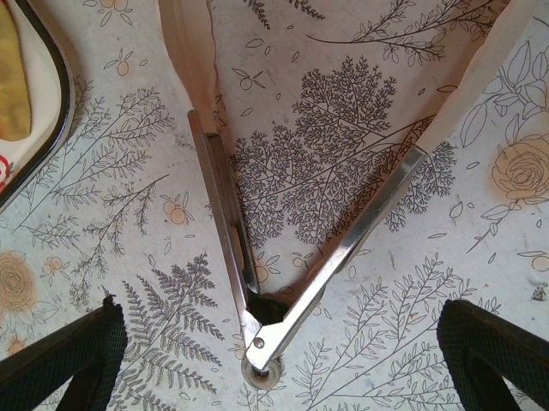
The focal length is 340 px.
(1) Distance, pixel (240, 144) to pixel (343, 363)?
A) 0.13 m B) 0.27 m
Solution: A
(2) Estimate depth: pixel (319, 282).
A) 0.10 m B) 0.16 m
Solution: B
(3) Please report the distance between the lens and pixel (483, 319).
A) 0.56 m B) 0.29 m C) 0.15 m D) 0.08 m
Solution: D
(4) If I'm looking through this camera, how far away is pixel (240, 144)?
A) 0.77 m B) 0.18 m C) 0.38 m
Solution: B
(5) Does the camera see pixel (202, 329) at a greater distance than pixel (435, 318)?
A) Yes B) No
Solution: A
